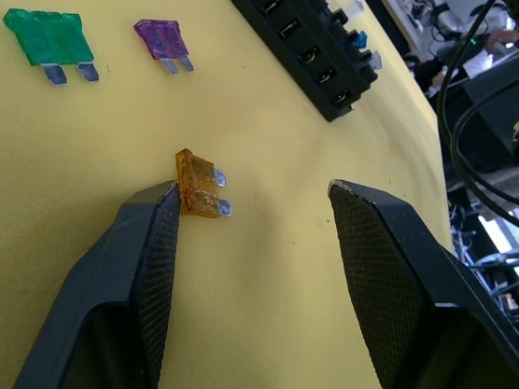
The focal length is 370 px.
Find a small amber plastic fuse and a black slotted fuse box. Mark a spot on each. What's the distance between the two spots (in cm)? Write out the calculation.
Small amber plastic fuse: at (198, 187), depth ≈ 10.4 cm
Black slotted fuse box: at (299, 31), depth ≈ 19.9 cm
Difference in the image plane ≈ 9.2 cm
Depth difference = 19.9 − 10.4 = 9.5 cm
Total distance = √(difference in the image plane² + depth difference²) = √(9.2² + 9.5²) = 13.2 cm
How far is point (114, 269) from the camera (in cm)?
6.1
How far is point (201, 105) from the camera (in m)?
0.13
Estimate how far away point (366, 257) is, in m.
0.07
